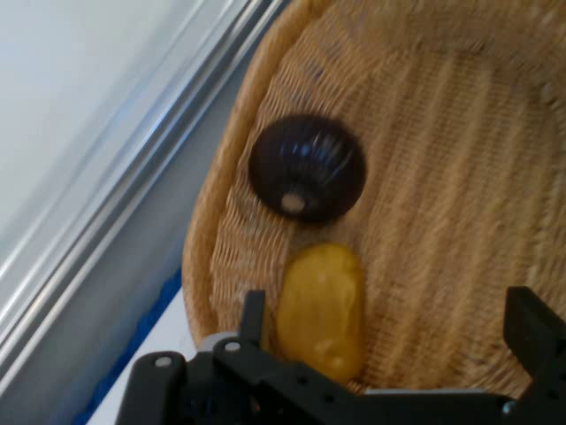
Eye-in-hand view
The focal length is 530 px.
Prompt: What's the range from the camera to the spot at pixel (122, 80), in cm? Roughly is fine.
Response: 51

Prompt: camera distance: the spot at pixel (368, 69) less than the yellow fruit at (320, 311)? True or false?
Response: False.

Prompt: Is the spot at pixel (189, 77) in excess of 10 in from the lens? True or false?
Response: True.

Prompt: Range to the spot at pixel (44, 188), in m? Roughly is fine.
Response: 0.50

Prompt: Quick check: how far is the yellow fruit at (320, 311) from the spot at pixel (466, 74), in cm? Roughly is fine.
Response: 21

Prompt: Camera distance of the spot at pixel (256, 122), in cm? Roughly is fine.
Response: 40

